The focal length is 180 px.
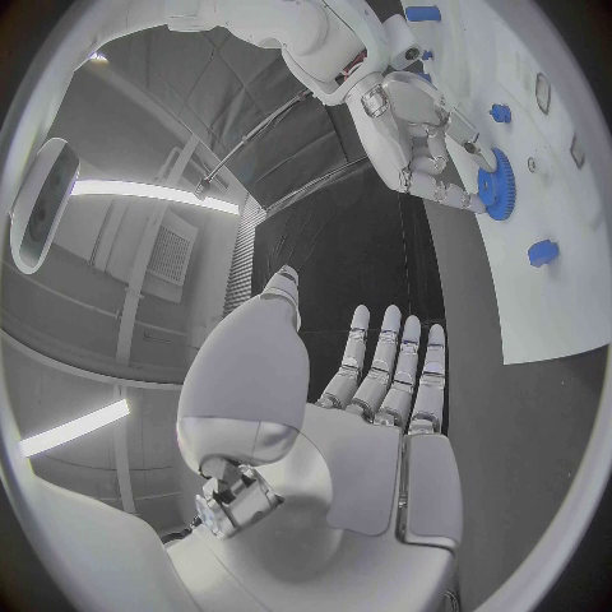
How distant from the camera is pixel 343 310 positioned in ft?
2.733

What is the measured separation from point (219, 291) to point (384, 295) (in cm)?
201.8

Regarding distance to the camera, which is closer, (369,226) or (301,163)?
(369,226)

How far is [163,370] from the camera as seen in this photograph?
4.984 ft

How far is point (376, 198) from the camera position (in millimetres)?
800

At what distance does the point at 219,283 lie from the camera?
2.086 m

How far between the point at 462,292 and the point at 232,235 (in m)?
2.348

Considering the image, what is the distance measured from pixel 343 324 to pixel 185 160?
2.488 m

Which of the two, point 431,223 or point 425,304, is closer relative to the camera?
point 431,223

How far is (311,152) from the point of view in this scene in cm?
104.5

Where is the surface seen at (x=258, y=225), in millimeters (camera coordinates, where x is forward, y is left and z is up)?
(1474, 447, 600)

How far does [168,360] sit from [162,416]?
0.537 metres

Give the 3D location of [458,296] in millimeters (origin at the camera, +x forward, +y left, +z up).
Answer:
(256, -286, 17)

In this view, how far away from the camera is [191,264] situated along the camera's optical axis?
187.0 cm

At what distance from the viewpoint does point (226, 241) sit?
2.107 meters

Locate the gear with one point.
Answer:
[495,185]

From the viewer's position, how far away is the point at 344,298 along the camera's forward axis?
0.840 meters

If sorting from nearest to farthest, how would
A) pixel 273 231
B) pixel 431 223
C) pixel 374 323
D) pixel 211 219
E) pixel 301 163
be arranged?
pixel 431 223
pixel 374 323
pixel 301 163
pixel 273 231
pixel 211 219
